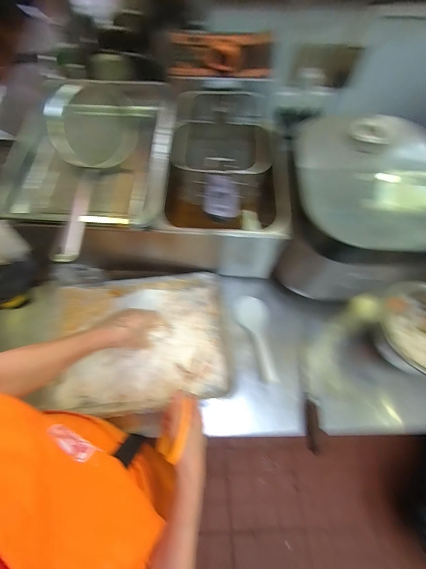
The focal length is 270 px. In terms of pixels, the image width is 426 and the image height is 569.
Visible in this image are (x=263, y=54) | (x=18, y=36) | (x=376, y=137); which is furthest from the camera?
(x=18, y=36)

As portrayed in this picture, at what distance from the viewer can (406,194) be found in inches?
19.37

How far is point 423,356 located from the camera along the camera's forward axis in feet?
1.80

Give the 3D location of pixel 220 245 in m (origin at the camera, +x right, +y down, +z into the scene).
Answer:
(0.014, -0.089, 0.661)

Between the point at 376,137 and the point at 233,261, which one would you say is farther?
the point at 233,261

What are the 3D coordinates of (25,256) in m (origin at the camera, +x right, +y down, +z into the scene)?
(-0.424, -0.059, 0.590)

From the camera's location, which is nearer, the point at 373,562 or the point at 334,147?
the point at 334,147

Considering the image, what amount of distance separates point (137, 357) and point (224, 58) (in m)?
0.65

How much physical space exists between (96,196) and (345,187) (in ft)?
1.50

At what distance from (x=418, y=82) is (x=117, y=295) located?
3.056 ft

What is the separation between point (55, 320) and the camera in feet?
1.88

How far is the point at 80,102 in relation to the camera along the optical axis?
2.065ft

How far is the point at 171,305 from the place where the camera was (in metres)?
0.64

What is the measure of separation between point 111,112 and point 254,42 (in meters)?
0.34

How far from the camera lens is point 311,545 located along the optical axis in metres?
1.13

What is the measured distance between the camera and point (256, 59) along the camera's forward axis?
615 millimetres

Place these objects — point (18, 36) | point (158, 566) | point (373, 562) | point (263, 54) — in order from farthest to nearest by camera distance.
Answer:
point (18, 36), point (373, 562), point (263, 54), point (158, 566)

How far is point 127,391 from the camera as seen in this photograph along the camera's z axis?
53.0cm

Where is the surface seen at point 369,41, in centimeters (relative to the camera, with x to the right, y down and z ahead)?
(35.6, -55.3, 69.0)

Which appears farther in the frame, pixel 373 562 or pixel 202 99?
pixel 373 562

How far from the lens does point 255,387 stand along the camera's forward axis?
0.57 m

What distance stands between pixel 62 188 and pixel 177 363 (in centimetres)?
42.4

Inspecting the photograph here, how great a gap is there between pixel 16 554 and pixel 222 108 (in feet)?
2.48
